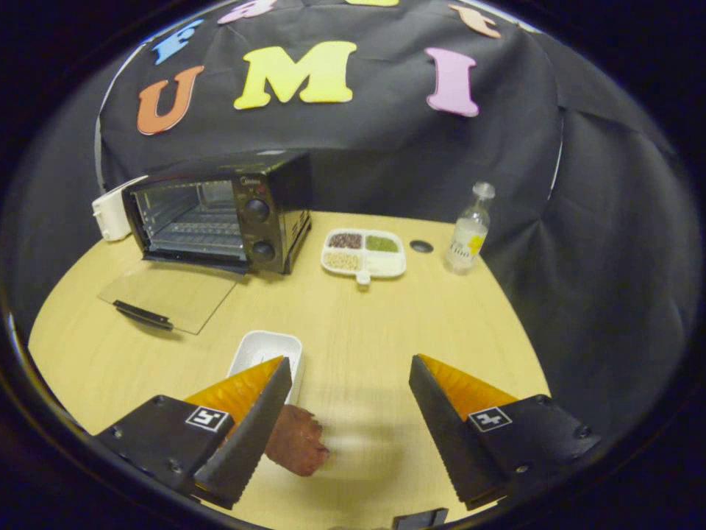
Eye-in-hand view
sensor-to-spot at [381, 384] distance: 24 cm
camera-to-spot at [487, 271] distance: 46 cm
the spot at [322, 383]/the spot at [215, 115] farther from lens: The spot at [215, 115]
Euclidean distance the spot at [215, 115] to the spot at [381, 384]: 88 cm
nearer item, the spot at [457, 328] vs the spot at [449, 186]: The spot at [457, 328]
